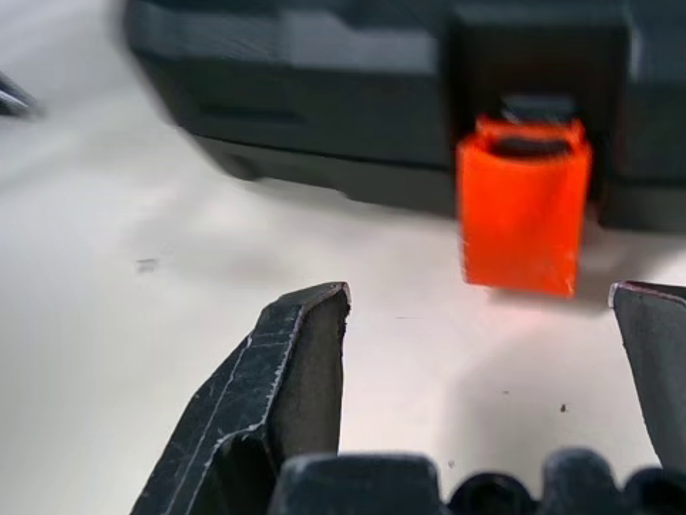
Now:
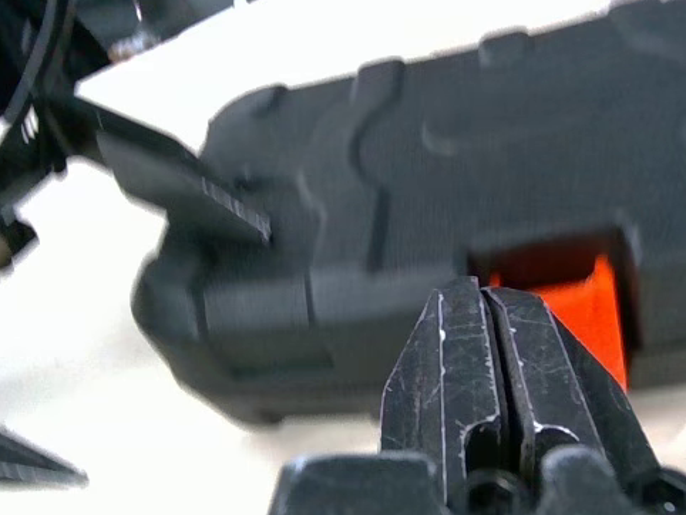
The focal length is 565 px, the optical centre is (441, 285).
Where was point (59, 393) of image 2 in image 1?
[47, 113]
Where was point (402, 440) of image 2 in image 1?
on the gripper
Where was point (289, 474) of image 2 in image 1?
on the gripper
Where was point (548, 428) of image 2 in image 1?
on the gripper
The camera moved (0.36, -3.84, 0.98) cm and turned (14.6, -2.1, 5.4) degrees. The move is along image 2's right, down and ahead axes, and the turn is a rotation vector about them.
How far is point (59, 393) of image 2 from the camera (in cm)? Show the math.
In image 1: (47, 113)
Lens distortion: small
Without the rotation = (47, 113) rotated by (-14.6, 2.1, -5.4) degrees = (83, 298)
Disparity in y = 298 − 393 = -95 px
Pixels from centre = 298 − 285 = 13 px
Depth = (focal length × move down − pixels from centre × move ahead) / disparity = (565 × (-3.84) − 13 × 0.98) / (-95) = (-2169.6 − 12.74) / (-95) = -2182.34 / (-95) = 23.0 cm
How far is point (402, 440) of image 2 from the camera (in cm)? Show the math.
In image 1: it moves with the camera, so can't triangulate
Depth ≈ 6.2 cm
